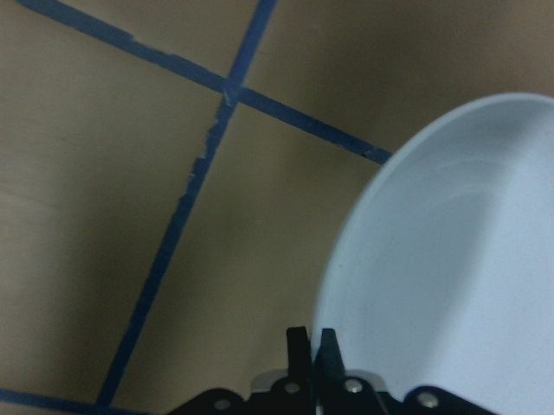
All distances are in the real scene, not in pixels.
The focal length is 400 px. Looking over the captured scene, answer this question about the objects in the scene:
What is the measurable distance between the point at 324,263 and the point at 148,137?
0.487 ft

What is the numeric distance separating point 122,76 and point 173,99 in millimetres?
30

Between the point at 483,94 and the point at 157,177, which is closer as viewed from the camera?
the point at 157,177

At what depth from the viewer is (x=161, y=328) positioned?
27.5 centimetres

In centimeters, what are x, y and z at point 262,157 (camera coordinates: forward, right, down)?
(25.9, -1.1, -3.3)

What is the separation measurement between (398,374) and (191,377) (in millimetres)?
152

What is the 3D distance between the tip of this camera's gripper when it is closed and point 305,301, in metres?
0.14

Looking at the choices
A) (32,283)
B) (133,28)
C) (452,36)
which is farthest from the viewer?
(452,36)

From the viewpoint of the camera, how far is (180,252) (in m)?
0.26

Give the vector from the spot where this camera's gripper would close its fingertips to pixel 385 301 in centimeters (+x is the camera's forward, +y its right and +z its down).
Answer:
(5.6, 4.5, -0.8)

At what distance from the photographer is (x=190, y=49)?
9.13 inches

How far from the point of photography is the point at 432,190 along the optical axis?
0.21 meters

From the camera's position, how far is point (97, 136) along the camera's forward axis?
23.2 cm

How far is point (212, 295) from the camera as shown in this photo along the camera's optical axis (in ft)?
0.91

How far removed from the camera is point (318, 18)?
0.24 meters

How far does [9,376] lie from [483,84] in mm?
375

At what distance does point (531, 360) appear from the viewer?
0.764 feet

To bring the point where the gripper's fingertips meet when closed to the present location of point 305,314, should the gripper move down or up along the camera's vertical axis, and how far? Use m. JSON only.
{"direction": "down", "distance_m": 0.021}

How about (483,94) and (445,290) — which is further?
(483,94)

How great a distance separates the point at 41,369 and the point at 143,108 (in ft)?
0.60

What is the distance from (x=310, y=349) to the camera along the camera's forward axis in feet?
0.48

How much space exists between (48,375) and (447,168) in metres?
0.28

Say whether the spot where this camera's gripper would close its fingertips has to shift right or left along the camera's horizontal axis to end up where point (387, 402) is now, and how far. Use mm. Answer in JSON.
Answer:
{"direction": "right", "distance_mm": 18}

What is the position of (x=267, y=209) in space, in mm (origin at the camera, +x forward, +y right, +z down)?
(270, -8, 0)

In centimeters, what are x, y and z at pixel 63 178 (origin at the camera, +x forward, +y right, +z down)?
(23.4, -12.6, -1.8)

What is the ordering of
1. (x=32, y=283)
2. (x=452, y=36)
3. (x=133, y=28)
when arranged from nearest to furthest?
(x=133, y=28), (x=32, y=283), (x=452, y=36)

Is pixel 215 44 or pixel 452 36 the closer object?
pixel 215 44
